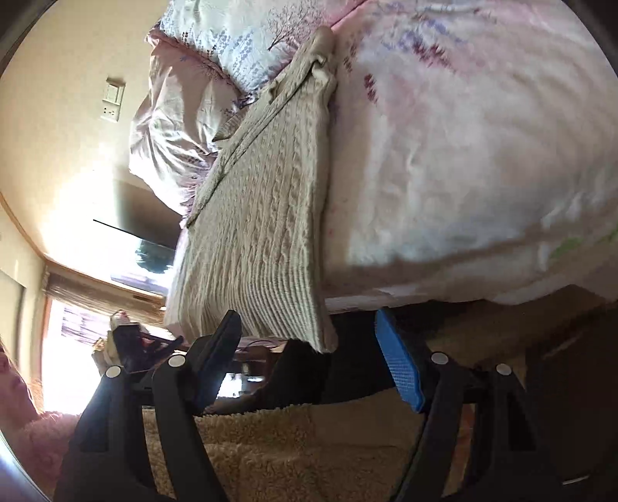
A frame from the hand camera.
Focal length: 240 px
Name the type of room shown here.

A bedroom

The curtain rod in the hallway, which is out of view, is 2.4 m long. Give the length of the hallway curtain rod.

2.4 m

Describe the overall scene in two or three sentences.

A beige cable-knit garment lies along the edge of a bed covered in pale, floral-patterned bedding, with pillows at the far end. Black gripper fingers, one showing a blue ribbed pad, reach in from the bottom of the view. Bright light comes in on the left, near a cream-coloured wall.

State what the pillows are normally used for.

They are normally used to support the head while resting or sleeping.

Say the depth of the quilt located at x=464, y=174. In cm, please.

8.0 cm or so.

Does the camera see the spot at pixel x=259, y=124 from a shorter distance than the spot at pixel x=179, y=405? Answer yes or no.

No

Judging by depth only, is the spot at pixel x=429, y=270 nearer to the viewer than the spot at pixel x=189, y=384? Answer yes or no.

No

